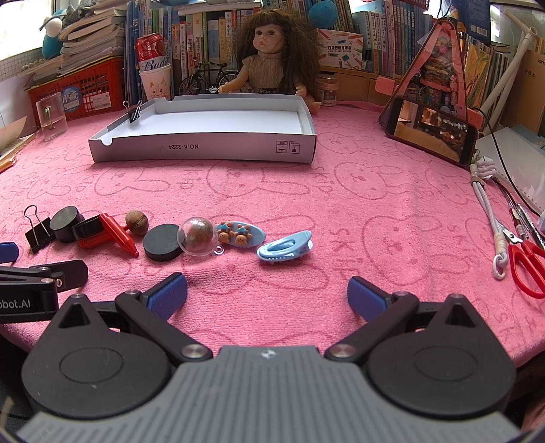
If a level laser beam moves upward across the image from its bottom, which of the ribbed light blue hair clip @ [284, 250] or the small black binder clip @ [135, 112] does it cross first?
the ribbed light blue hair clip
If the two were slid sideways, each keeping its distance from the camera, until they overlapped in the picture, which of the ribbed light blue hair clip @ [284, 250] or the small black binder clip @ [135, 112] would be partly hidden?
the small black binder clip
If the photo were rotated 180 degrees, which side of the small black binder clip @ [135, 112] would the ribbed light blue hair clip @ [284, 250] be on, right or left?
left
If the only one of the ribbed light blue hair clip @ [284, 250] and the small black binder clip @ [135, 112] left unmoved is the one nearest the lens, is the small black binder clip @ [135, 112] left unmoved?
no
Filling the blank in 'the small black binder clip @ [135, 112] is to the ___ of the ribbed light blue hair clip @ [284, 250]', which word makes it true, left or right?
left
